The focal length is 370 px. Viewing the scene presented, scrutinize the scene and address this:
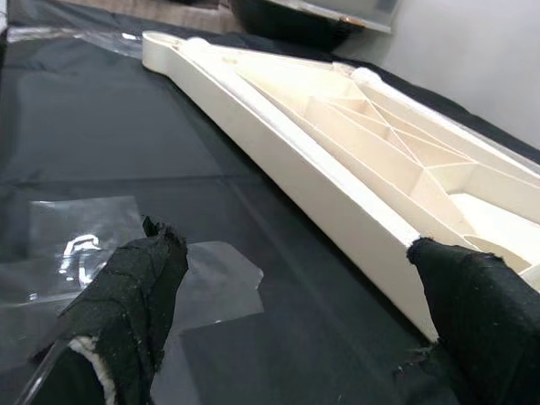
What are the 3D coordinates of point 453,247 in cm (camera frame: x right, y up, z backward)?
(4.4, -1.1, -8.8)

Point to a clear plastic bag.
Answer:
[83,247]

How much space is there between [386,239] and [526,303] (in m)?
0.116

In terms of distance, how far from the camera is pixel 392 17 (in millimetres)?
844

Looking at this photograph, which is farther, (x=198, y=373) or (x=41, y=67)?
(x=41, y=67)

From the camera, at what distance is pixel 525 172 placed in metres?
0.302

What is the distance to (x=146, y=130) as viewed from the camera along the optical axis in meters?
0.292

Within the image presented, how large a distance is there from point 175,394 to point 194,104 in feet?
0.925

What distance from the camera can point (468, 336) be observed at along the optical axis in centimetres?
7.6

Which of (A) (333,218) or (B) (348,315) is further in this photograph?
(A) (333,218)

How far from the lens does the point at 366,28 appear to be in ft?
2.784

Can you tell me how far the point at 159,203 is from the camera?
0.716 feet

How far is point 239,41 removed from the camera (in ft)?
2.227

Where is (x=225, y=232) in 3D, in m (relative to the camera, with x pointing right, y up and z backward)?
(-0.025, -0.017, -0.211)

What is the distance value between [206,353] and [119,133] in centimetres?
19.3

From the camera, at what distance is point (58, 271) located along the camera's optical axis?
6.20 inches

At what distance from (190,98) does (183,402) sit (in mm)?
299

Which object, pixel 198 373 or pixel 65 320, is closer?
pixel 65 320
